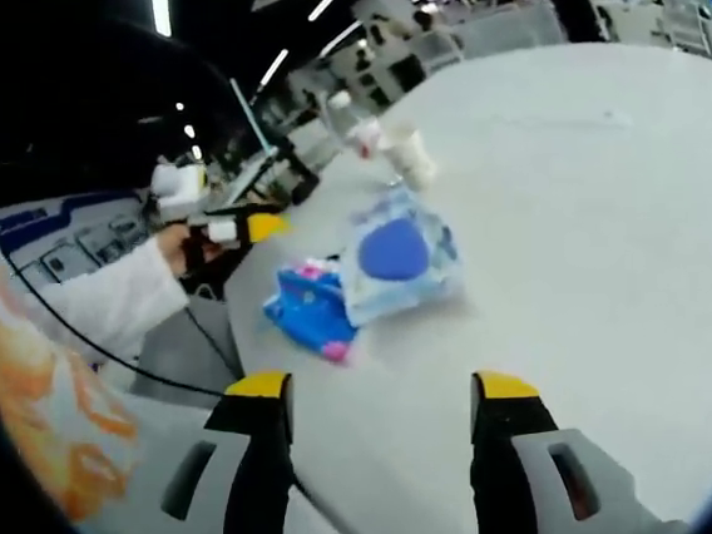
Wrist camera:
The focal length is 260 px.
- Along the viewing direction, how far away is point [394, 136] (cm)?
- The depth is 37.0 cm.
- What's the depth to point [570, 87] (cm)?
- 28.3 cm, roughly.
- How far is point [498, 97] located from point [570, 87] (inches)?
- Roughly 6.6 in.
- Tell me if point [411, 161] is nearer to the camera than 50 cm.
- yes
